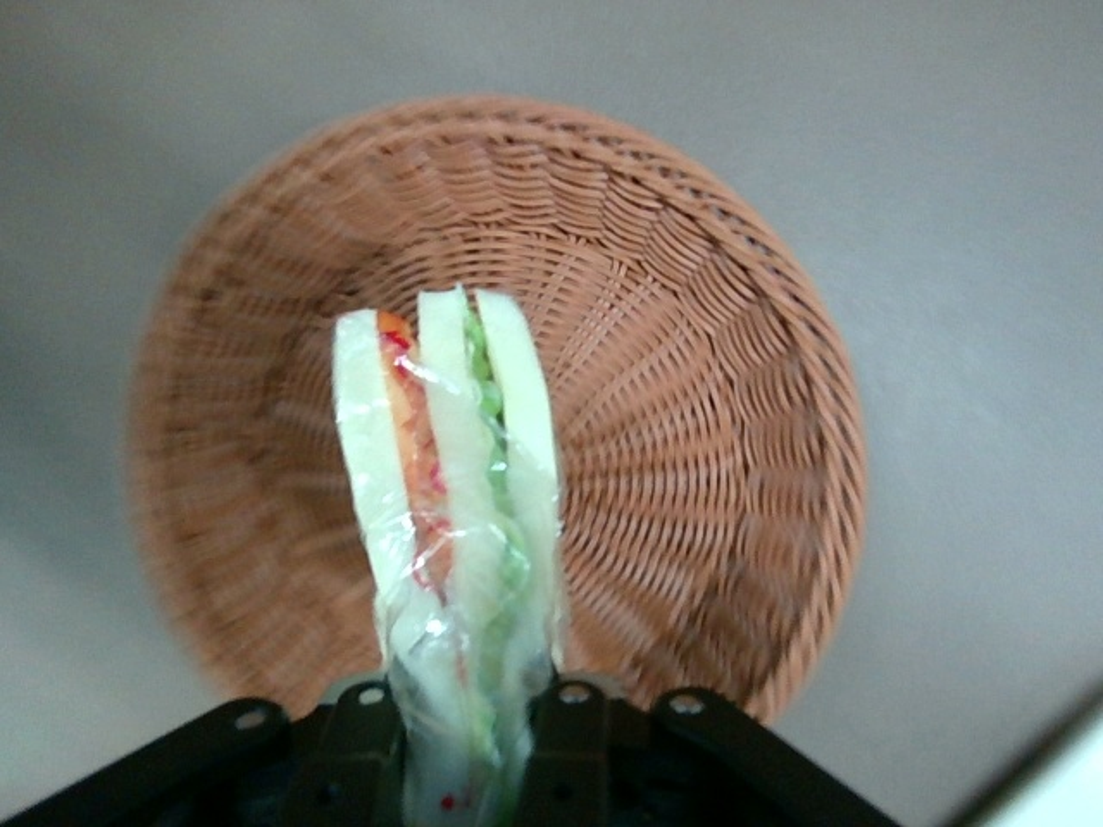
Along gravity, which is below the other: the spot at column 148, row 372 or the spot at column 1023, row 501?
The spot at column 1023, row 501.
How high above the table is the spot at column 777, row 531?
Approximately 0.03 metres.
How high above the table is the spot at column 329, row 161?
Approximately 0.05 metres.
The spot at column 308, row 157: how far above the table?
Approximately 0.06 metres.
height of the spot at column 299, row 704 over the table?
Approximately 0.05 metres.
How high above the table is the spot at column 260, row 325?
Approximately 0.03 metres.
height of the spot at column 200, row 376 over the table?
Approximately 0.04 metres.
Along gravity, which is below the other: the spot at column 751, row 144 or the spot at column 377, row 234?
The spot at column 751, row 144.
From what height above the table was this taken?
Approximately 0.30 metres.
